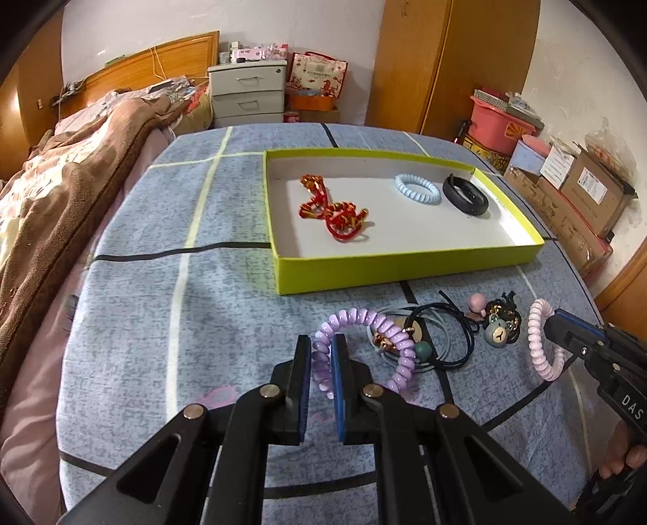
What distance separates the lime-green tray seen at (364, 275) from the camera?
The lime-green tray seen at (364, 275) lies at roughly 15.4 cm from the camera.
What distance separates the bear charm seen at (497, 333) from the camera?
The bear charm seen at (497, 333) lies at roughly 14.0 cm from the camera.
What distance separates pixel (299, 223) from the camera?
Pixel (299, 223) lies at roughly 19.9 cm from the camera.
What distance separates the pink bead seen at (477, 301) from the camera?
The pink bead seen at (477, 301) lies at roughly 15.7 cm from the camera.
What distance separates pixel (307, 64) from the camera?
Pixel (307, 64) lies at roughly 109.4 cm from the camera.
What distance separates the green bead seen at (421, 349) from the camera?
The green bead seen at (421, 349) lies at roughly 13.3 cm from the camera.
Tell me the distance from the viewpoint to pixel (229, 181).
The distance between the lens and pixel (229, 181) is 23.4 cm.
